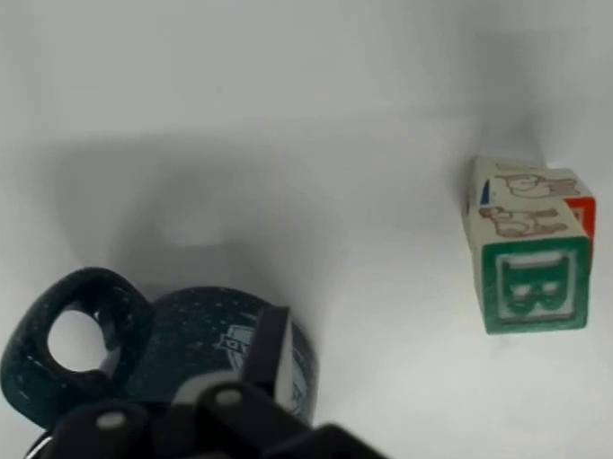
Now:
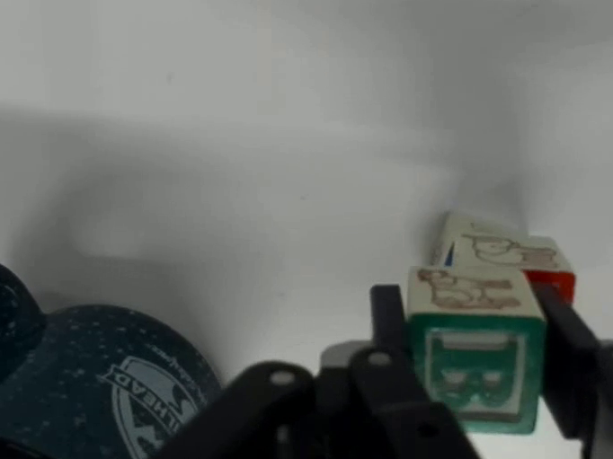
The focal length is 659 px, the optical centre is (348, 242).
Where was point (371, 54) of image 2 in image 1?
[387, 36]
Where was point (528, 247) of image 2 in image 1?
[552, 179]
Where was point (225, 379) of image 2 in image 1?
[308, 330]
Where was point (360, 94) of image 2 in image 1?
[383, 72]
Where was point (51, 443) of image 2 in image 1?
hidden
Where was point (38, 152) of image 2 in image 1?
[119, 170]
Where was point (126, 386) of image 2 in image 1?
[237, 349]
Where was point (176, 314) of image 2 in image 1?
[258, 284]
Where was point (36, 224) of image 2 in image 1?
[128, 230]
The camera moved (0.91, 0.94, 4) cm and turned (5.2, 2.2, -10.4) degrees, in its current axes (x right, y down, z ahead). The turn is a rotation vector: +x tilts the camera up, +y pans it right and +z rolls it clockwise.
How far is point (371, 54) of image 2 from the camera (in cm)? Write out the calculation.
Match in image 1: (387, 36)
Lens distortion: small
Without the rotation = (387, 36) rotated by (-5.2, -2.2, 10.4) degrees = (391, 108)
Shift in y = 108 - 54 = 54 px
Pixels from centre = 108 - 242 = -134 px
Depth = (focal length * move down - pixels from centre * move ahead) / shift = (659 * 0.94 - (-134) * 4) / 54 = (619.46 - (-536)) / 54 = 1155.46 / 54 = 21.4 cm
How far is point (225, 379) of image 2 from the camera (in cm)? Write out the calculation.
Match in image 1: (308, 330)
Lens distortion: small
Without the rotation = (308, 330) rotated by (-5.2, -2.2, 10.4) degrees = (261, 381)
Shift in x = 261 - 225 = 36 px
Pixels from centre = 261 - 348 = -87 px
Depth = (focal length * move right - pixels from centre * move ahead) / shift = (659 * 0.91 - (-87) * 4) / 36 = (599.69 - (-348)) / 36 = 947.69 / 36 = 26.3 cm
